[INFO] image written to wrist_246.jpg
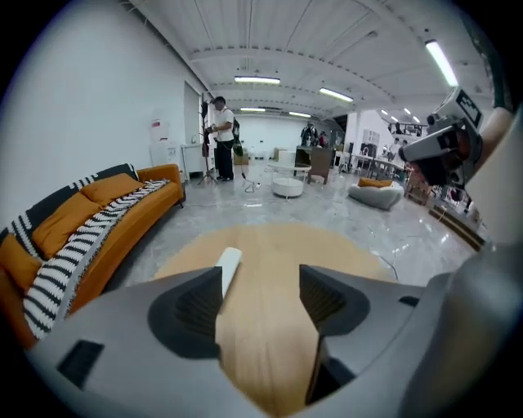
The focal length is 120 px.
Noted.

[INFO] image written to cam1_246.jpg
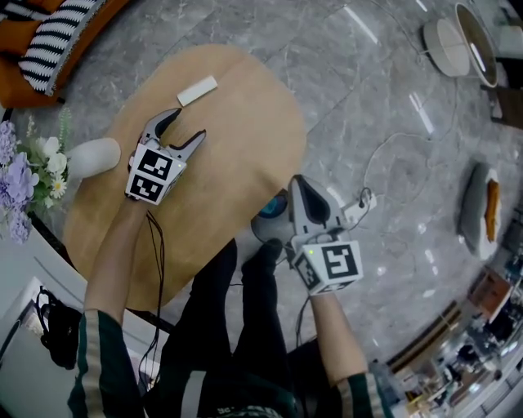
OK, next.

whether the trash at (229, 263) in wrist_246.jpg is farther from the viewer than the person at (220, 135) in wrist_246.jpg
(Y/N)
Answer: N
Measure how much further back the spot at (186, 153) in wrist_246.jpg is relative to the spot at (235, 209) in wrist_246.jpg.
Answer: Relative to the camera, the spot at (186, 153) in wrist_246.jpg is deeper than the spot at (235, 209) in wrist_246.jpg by 0.86 meters.
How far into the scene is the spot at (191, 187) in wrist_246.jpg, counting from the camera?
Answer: The range from the camera to the spot at (191, 187) in wrist_246.jpg is 2.07 meters.
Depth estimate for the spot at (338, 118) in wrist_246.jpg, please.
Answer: The depth of the spot at (338, 118) in wrist_246.jpg is 4.80 meters.
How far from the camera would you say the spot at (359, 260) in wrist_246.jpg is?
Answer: In camera coordinates, the spot at (359, 260) in wrist_246.jpg has a depth of 0.23 meters.
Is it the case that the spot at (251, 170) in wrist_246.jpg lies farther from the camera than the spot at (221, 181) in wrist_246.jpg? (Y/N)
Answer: Y
